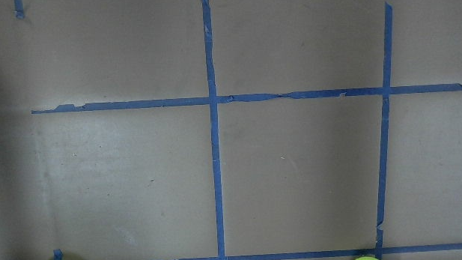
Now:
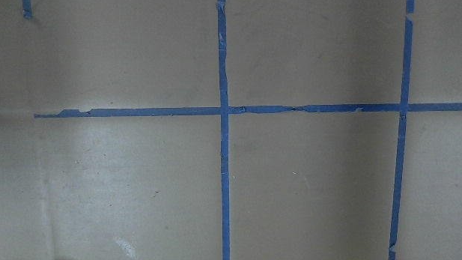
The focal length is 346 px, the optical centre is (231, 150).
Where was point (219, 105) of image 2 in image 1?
[207, 95]
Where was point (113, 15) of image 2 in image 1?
[102, 12]
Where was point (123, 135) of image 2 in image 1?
[117, 127]
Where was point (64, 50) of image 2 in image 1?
[56, 48]
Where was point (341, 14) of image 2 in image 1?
[322, 2]
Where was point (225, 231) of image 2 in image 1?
[218, 215]
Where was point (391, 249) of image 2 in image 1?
[378, 227]
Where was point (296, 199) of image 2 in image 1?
[285, 183]
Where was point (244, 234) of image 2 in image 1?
[237, 217]
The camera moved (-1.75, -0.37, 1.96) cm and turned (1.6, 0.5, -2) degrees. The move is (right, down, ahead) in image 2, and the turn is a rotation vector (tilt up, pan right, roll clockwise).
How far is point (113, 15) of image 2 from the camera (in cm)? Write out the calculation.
Same point in image 1: (102, 12)
Lens distortion: small
Without the rotation = (102, 12) rotated by (-1.6, -0.5, 2) degrees = (105, 18)
Disparity in x = 105 - 113 = -8 px, too small to triangulate
Depth ≈ 43.1 cm
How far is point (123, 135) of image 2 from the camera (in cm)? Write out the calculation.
Same point in image 1: (117, 127)
Lens distortion: small
Without the rotation = (117, 127) rotated by (-1.6, -0.5, 2) degrees = (115, 133)
Disparity in x = 115 - 123 = -8 px, too small to triangulate
Depth ≈ 45.7 cm
